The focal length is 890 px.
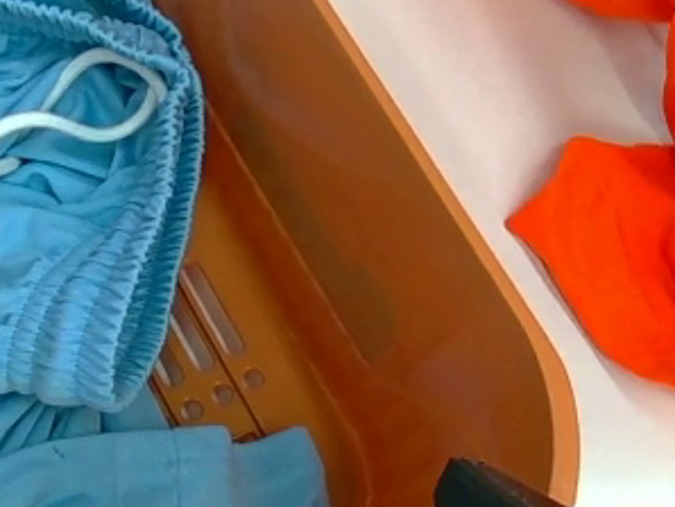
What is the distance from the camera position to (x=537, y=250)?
18.80 inches

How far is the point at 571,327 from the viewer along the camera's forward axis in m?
0.47

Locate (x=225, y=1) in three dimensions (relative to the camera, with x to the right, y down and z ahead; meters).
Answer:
(-0.045, -0.098, 0.356)

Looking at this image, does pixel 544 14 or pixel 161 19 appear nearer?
pixel 161 19

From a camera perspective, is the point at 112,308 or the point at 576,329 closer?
the point at 112,308

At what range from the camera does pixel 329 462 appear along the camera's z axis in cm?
38.7

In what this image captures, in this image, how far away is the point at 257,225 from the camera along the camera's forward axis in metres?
0.40

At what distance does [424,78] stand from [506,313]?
10.35 inches

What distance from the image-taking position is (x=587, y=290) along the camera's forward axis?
0.47 metres

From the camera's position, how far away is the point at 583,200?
19.03 inches

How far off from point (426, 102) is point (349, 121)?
20.2cm

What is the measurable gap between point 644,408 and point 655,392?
0.45 inches

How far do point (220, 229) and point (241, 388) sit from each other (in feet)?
0.25

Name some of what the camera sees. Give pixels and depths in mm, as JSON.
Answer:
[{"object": "blue shorts", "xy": [16, 338], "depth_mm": 313}]

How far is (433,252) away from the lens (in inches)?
11.72

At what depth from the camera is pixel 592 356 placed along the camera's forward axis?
0.47 meters

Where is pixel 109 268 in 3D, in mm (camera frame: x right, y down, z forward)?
(-83, 5, 318)

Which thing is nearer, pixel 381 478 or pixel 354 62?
pixel 354 62
